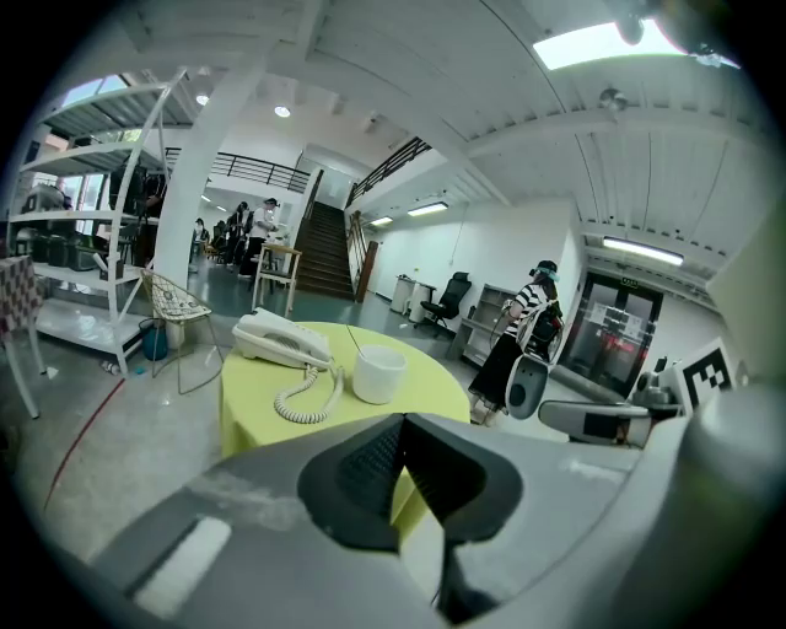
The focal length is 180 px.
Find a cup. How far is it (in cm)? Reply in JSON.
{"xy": [378, 374], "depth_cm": 30.3}
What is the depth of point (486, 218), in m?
2.677
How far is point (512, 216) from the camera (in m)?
2.317
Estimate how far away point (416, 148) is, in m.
2.730
